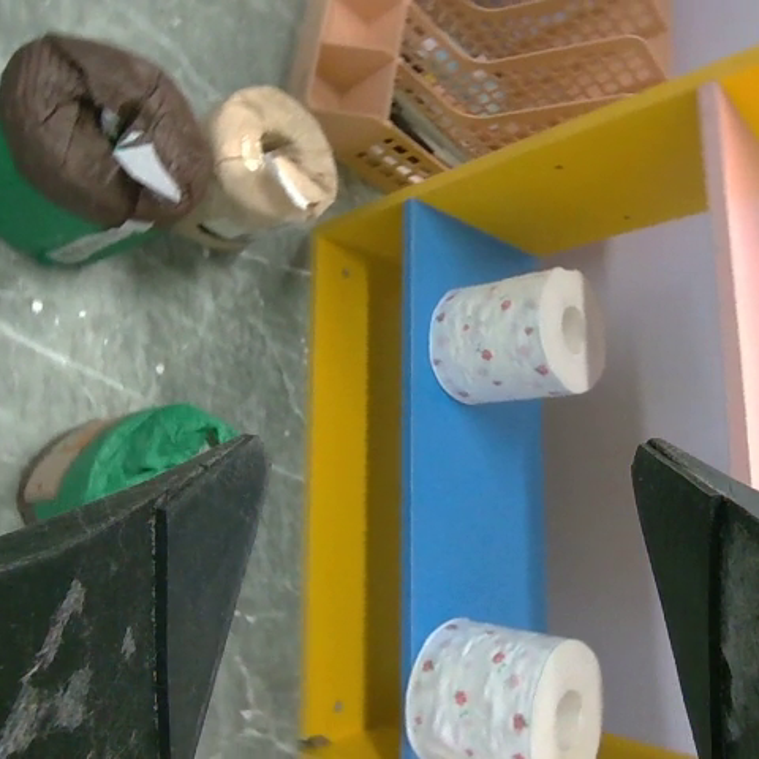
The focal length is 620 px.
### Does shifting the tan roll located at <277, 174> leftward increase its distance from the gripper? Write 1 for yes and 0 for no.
1

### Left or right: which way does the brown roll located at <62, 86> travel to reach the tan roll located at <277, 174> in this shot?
right

